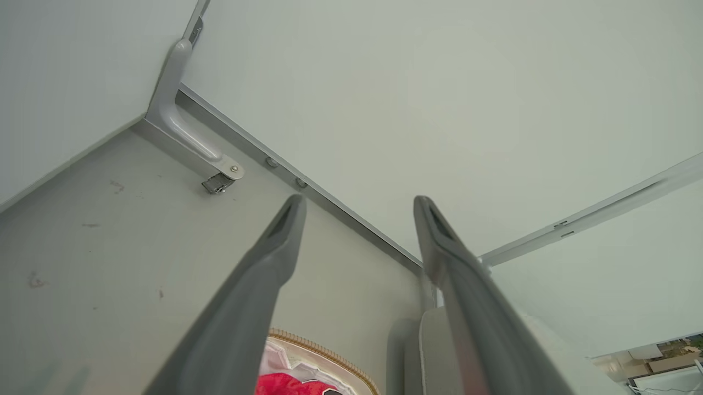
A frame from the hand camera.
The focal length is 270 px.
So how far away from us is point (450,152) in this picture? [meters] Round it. 0.62 m
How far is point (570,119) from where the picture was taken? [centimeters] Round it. 53 cm
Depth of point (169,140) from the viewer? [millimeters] 573 mm
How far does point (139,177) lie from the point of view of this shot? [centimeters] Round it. 49 cm
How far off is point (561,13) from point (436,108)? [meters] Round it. 0.25 m
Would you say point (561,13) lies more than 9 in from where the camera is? yes
